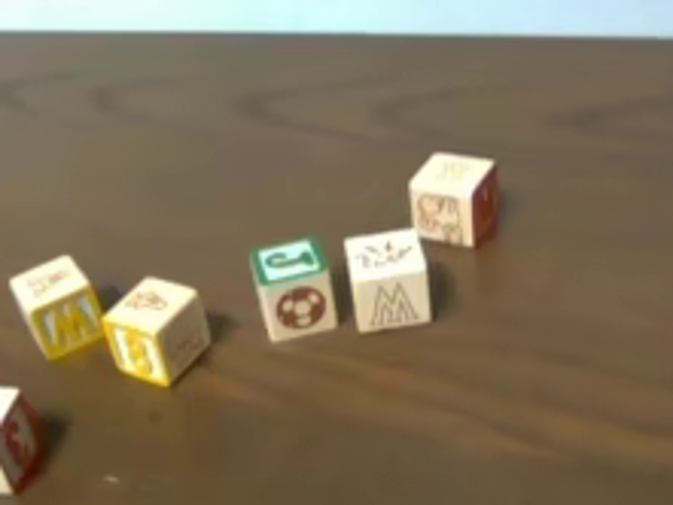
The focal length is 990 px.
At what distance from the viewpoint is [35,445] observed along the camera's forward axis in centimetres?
37.0

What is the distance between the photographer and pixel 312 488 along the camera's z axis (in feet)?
1.13

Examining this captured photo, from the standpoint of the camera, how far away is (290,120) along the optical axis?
578 mm

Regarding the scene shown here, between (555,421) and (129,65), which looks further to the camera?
(129,65)

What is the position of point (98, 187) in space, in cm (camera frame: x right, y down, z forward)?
(-13.3, -3.6, 54.7)

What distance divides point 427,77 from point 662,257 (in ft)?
0.71

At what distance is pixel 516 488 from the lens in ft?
1.09

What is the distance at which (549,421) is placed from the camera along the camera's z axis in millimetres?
356

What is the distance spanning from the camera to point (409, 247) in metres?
0.41

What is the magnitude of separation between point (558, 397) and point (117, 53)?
17.90 inches

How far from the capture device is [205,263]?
1.535 ft

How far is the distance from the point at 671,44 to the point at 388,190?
20.5 centimetres

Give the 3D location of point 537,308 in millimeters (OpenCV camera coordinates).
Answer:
(81, 24, 408)

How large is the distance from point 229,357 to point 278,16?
1.113 feet

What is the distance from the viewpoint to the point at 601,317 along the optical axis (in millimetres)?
399

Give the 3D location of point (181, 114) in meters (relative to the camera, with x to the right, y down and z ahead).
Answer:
(-0.095, -0.083, 0.604)

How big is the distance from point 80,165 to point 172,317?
214mm

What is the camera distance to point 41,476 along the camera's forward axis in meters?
0.36

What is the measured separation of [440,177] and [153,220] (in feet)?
0.50
